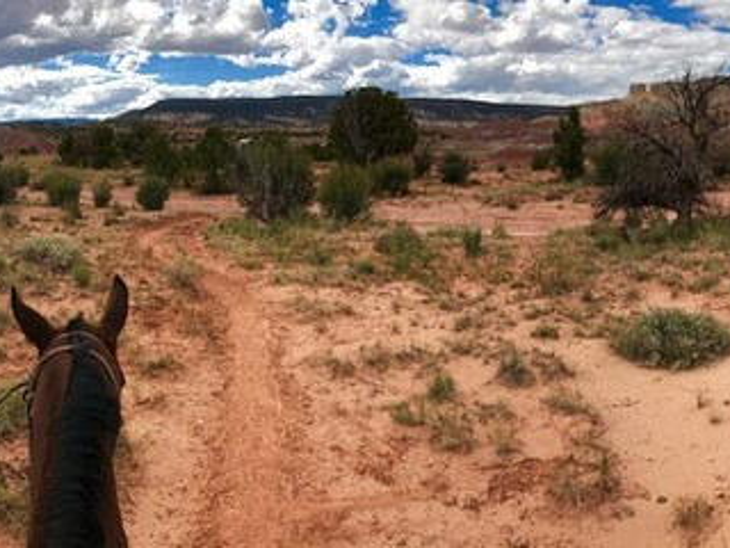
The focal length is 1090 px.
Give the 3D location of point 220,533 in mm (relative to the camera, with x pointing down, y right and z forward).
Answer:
(1862, -1039, 7873)

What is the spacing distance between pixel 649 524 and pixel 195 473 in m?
3.56

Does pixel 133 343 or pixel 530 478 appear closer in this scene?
pixel 530 478

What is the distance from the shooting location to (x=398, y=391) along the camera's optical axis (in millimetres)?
10679

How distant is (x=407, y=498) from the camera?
8.40 m

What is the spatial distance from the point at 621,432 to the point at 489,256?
9.40m

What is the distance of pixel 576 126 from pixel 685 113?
2039 centimetres

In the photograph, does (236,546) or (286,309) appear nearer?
(236,546)

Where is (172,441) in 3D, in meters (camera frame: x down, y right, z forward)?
(1.44, -1.65, 9.39)

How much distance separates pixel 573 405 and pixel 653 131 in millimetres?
14408

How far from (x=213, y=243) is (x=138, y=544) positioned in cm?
1322

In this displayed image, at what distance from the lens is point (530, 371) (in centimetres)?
1089

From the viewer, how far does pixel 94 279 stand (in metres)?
15.4

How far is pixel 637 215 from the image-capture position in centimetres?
2133

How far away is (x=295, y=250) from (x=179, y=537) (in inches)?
450

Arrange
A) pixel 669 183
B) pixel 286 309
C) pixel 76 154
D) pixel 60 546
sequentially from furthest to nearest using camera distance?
pixel 76 154 > pixel 669 183 > pixel 286 309 > pixel 60 546

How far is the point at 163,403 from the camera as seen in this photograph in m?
10.2

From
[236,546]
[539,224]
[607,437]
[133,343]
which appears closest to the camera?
[236,546]

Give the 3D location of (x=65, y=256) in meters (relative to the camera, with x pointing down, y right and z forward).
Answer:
(-0.26, -4.54, 16.60)

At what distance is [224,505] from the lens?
8299 millimetres

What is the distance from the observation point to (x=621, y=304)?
13.9m

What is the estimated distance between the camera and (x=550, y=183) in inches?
1556

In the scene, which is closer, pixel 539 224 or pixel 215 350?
pixel 215 350
